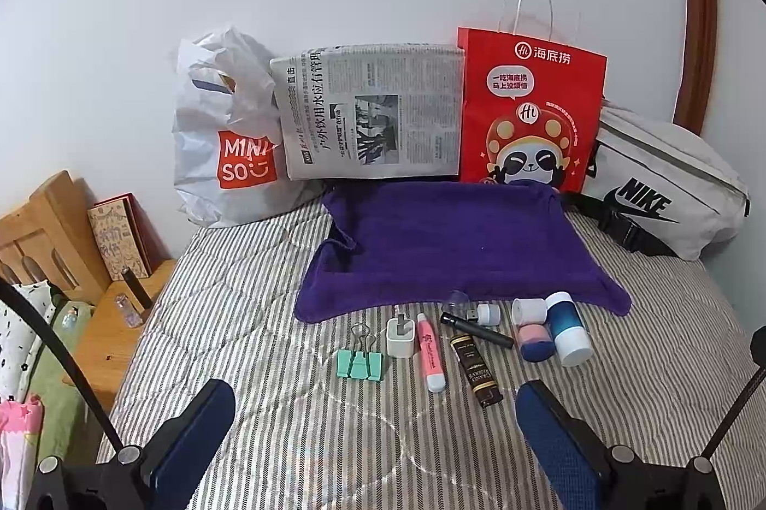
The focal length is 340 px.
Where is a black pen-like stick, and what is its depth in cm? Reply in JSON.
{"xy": [476, 329], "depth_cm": 31.9}
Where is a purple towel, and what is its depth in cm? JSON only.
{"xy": [459, 246], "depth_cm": 42.8}
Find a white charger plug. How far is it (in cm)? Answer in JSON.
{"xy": [401, 337], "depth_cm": 30.6}
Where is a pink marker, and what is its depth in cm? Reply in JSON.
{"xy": [430, 359], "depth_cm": 30.4}
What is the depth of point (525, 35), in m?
0.392
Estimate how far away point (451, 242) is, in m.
0.435
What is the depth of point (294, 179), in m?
0.395
